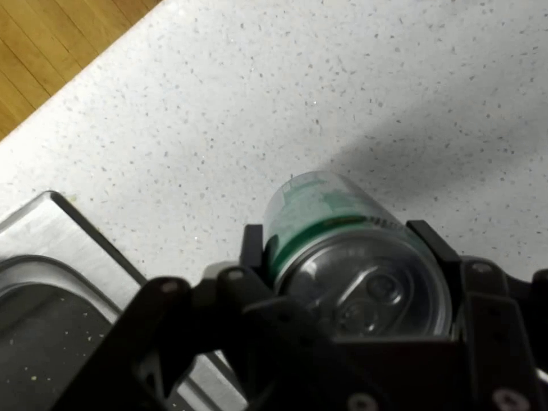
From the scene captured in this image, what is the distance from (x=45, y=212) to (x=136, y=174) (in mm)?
69

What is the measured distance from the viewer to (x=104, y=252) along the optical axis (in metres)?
0.293

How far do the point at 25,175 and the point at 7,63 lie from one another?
1091 millimetres

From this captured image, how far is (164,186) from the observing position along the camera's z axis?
0.937 feet

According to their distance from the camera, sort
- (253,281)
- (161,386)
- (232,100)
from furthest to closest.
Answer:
(232,100) → (253,281) → (161,386)

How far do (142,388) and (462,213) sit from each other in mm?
268

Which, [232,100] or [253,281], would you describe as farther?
[232,100]

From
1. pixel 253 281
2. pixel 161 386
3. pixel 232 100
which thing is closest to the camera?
pixel 161 386

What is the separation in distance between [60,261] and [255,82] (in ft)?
0.613

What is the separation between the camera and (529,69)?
269 mm

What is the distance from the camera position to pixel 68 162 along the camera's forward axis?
278mm

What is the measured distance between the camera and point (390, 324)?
0.133 metres

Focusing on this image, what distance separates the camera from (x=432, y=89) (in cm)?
27.2

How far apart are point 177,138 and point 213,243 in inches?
3.08

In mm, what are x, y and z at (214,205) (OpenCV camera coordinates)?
(-42, 0, 291)

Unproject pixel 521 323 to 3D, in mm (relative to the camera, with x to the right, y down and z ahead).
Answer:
(56, 27, 97)

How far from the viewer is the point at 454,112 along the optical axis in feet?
0.908

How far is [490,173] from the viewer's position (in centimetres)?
29.0

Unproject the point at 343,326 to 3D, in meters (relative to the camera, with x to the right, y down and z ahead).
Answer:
(0.022, 0.038, 0.132)

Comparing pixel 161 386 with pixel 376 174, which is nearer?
pixel 161 386

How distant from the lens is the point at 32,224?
28.6 cm

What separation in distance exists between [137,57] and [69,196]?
0.347 ft

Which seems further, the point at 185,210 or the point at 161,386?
the point at 185,210
